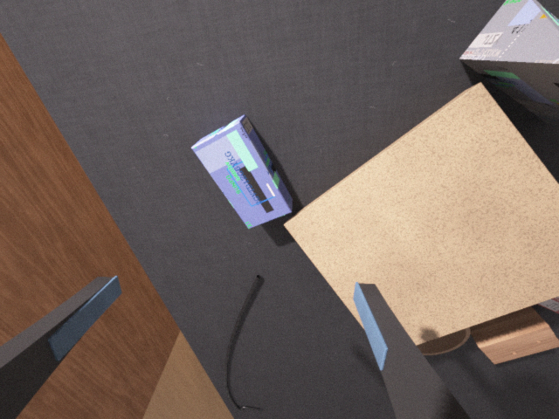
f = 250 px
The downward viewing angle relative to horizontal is 57 deg.
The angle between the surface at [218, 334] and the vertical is 90 deg.
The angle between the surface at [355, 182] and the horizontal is 22 deg.
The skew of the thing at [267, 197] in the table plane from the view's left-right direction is 63 deg.
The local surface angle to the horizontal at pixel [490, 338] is 89 deg.
